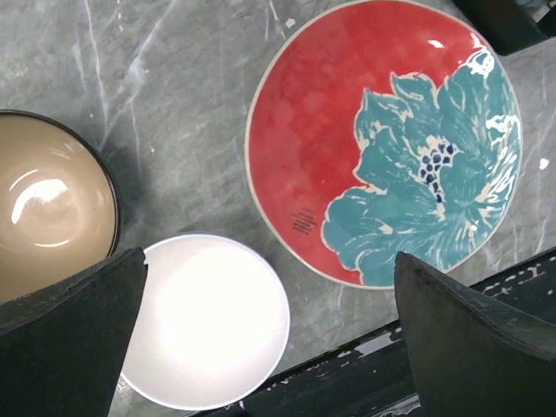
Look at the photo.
The point at (x=144, y=204) appears at a camera distance of 0.330 m.
Of the point at (x=74, y=332) and the white bowl at pixel (x=206, y=318), the camera is farther from the white bowl at pixel (x=206, y=318).
As far as I can tell, the brown bowl at pixel (x=7, y=202) is 0.300 m from the camera.
The point at (x=147, y=115) sits deeper in the scene than the point at (x=51, y=364), by 0.234 m.
The point at (x=49, y=74) sits 0.315 m from the camera.
